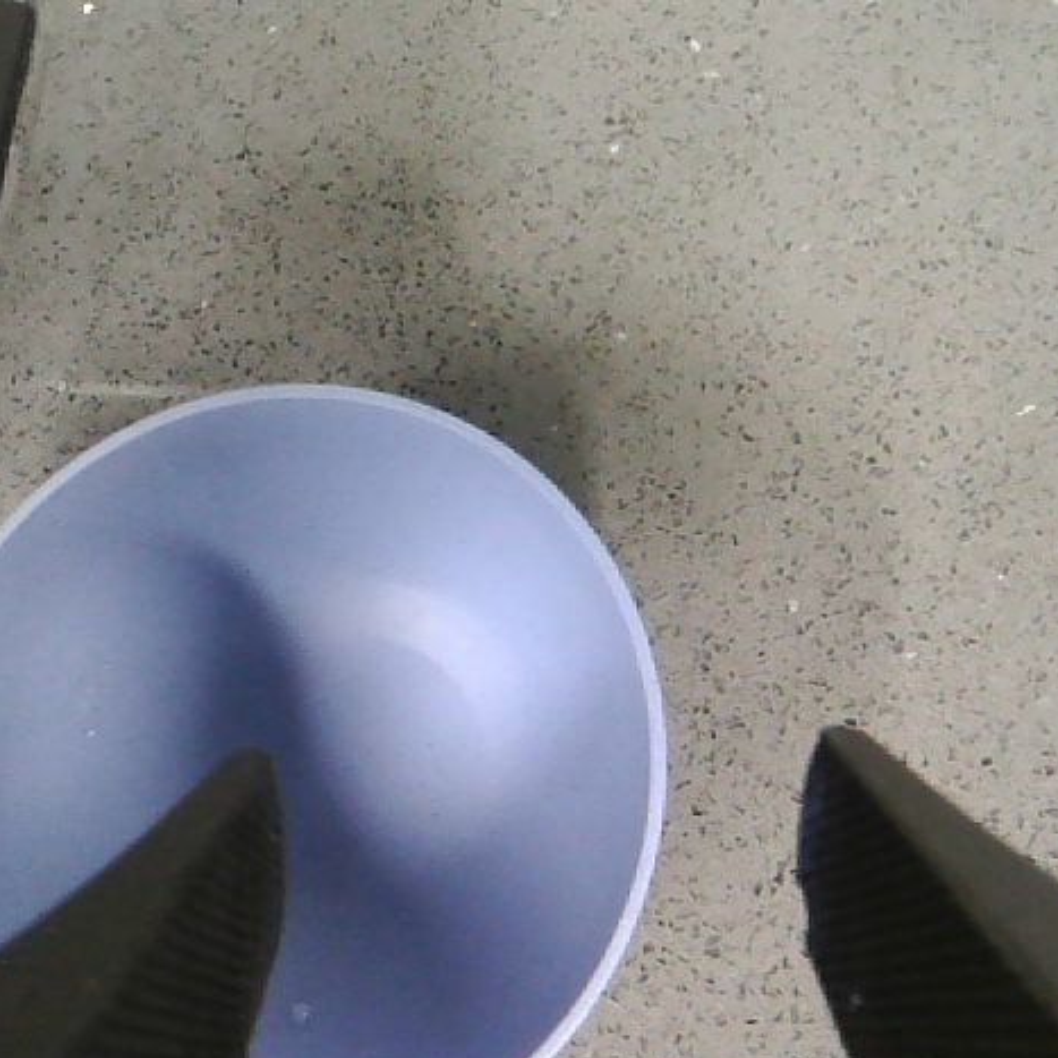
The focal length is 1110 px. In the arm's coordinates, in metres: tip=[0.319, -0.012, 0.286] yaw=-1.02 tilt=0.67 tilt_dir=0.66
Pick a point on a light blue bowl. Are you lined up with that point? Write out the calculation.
Light blue bowl: at (320, 576)
Going straight down, the gripper lands at: (599, 845)
Gap right in the image ≈ -0.070 m
Gap up in the image ≈ 0.069 m
Image right, in the arm's axes = (cos(yaw), sin(yaw)) = (cos(-1.02), sin(-1.02)) = (0.523, -0.852)
Image up, in the arm's axes = (-sin(yaw), cos(yaw)) = (0.852, 0.523)
Move = gap right × image right + gap up × image up = -0.070 × (0.523, -0.852) + 0.069 × (0.852, 0.523) = (0.022, 0.096) m
Goal = tip + move = (0.319, -0.012) + (0.022, 0.096) = (0.341, 0.084) m
Distance to move = √(0.022² + 0.096²) = 0.098 m
Lined up (within 0.02 m)? 0.098 ≥ 0.02, so no
